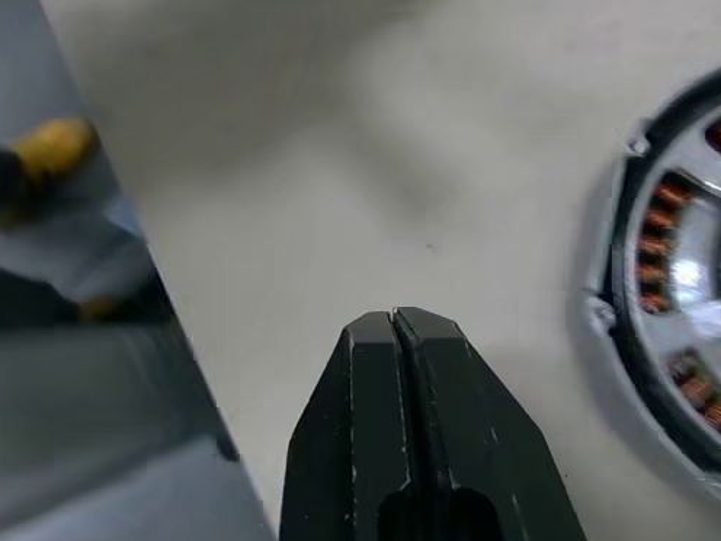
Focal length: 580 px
Q1. Does the spot at pixel (138, 134) appear closer to the camera than the spot at pixel (259, 416) in this picture? (yes/no)
A1. no

Q2. The spot at pixel (383, 160) to the spot at pixel (259, 416), how far?
A2. about 2.9in

Q3. Check: the spot at pixel (480, 400) nearer than 2in to camera? (yes/no)
A3. no

Q4. Is the distance from the camera to the spot at pixel (101, 28) greater than the distance to the spot at pixel (383, 160)? (yes/no)
A4. yes

Q5. Give the depth of the spot at pixel (259, 242) relative to the camera.
A5. about 6.0in

